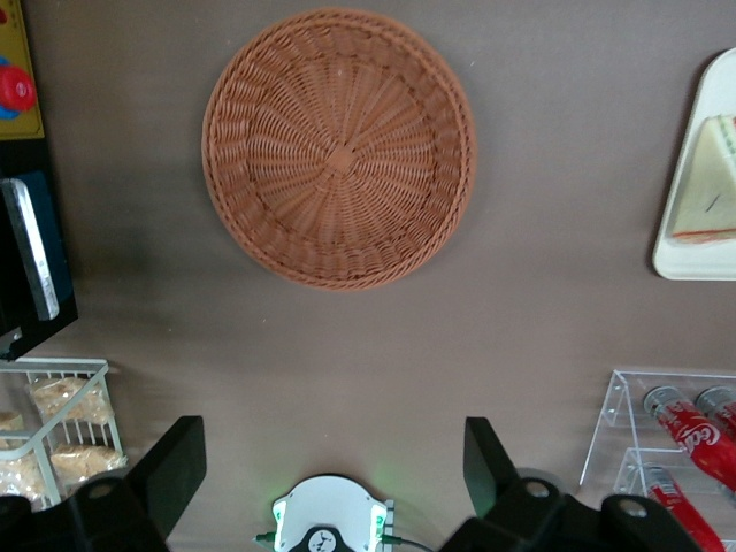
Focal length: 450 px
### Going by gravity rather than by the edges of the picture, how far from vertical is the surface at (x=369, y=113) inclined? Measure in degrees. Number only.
87

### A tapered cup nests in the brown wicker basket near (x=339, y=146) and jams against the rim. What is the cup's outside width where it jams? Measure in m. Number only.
0.270

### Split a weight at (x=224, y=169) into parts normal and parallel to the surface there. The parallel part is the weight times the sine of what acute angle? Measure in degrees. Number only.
55

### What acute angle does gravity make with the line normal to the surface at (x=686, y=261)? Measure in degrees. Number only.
3

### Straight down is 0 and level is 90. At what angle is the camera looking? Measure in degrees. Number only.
22

